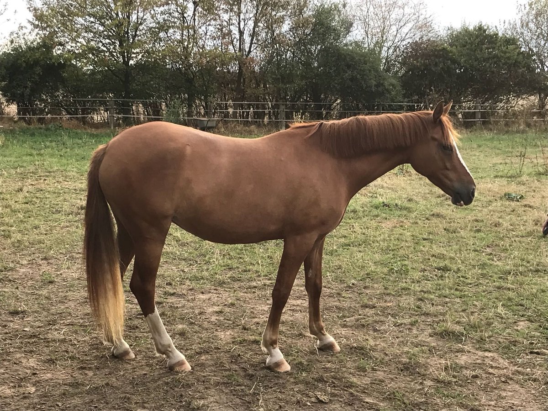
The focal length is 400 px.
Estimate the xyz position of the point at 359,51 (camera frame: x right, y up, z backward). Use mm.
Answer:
(3506, 6311, -16531)

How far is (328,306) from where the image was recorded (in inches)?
143

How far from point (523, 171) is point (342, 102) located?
9.47m

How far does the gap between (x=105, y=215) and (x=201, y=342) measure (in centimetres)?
118

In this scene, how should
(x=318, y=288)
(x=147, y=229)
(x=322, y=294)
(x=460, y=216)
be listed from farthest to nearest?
(x=460, y=216) > (x=322, y=294) > (x=318, y=288) > (x=147, y=229)

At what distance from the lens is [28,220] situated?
546cm

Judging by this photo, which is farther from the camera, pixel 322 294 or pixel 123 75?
pixel 123 75

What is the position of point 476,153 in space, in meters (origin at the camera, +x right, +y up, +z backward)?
(5.67, 1.45, -11.33)

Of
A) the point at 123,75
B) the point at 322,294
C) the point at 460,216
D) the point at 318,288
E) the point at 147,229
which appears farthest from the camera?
the point at 123,75

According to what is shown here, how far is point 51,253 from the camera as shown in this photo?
452 centimetres

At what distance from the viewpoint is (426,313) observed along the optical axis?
11.4 ft

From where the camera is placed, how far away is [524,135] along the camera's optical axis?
1441cm

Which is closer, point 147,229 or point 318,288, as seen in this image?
point 147,229

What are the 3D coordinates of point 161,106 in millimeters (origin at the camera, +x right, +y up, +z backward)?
(-4396, 3878, -15766)

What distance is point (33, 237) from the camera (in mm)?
4902

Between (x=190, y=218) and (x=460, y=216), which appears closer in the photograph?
(x=190, y=218)

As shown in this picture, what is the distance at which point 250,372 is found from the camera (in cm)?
271

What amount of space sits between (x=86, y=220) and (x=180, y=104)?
43.0 ft

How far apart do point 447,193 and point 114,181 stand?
91.7 inches

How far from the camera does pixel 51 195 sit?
6590 mm

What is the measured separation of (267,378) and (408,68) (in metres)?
17.9

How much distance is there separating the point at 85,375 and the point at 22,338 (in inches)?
29.8

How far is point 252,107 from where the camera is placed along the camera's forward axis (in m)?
16.5
